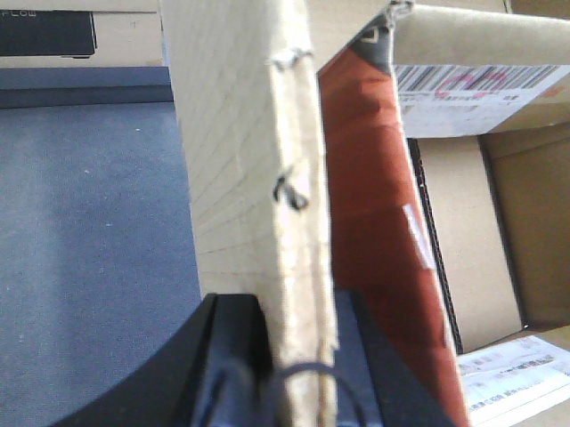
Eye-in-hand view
Checking: how far is the point at [516, 17] from the point at [212, 259] in inches? Number only. 5.5
How far is the point at [58, 197] away from the point at [223, 313] in inches? Number only. 26.4
So is the point at [229, 328] further from the camera than 8 inches, would you say? Reply YES or NO. NO.
Who is nearer to the camera, the point at [414, 311] or the point at [223, 313]? point at [223, 313]
The point at [58, 197] or the point at [183, 84]: which one is farther away from the camera? point at [58, 197]
Tell me how far it is between the point at [414, 311] and the point at [229, 328]. Use inches. Number only. 2.2
Camera-to-point at [516, 17] range in inches? Number only. 6.3
